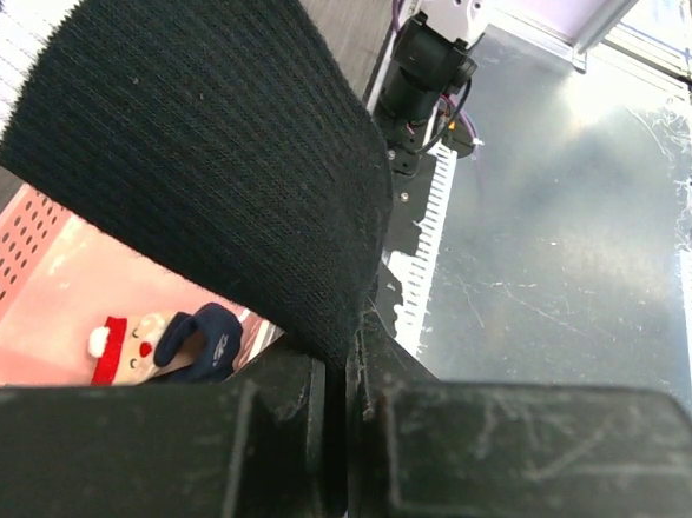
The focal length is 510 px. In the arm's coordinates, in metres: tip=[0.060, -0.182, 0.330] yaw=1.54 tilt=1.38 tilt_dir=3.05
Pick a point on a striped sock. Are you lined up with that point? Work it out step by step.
Striped sock: at (130, 71)
Where the gripper would land if lowered vertically: (231, 438)
Error right in the picture ≈ -0.051 m
Error up in the picture ≈ -0.001 m
Picture right, in the arm's axes = (cos(yaw), sin(yaw)) = (cos(1.54), sin(1.54)) = (0.031, 1.000)
Picture up, in the arm's axes = (-sin(yaw), cos(yaw)) = (-1.000, 0.031)
Move = error right × picture right + error up × picture up = -0.051 × (0.031, 1.000) + (-0.001) × (-1.000, 0.031) = (-0.001, -0.051) m
Goal = tip + move = (0.060, -0.182) + (-0.001, -0.051) = (0.059, -0.233) m
Length of the move = √((-0.001)² + (-0.051)²) = 0.051 m
Lined up (within 0.02 m)? 0.051 ≥ 0.02, so no
